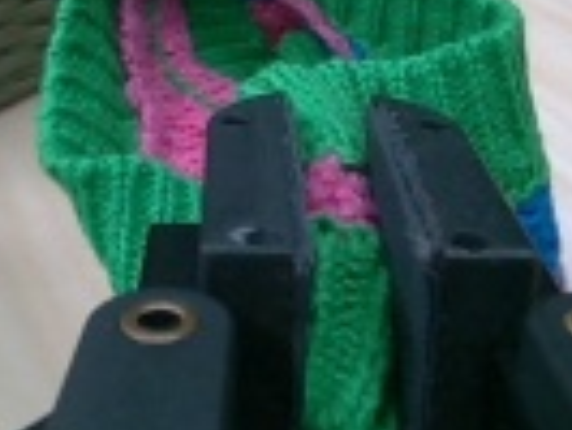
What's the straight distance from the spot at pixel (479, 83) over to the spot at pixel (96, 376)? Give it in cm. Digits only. 6.5
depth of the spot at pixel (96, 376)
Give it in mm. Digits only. 62
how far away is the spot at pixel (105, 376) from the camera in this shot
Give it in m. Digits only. 0.062
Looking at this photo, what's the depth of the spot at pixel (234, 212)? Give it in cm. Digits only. 7.7
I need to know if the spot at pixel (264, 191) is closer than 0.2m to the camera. Yes
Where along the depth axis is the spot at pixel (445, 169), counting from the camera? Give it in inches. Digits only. 3.3
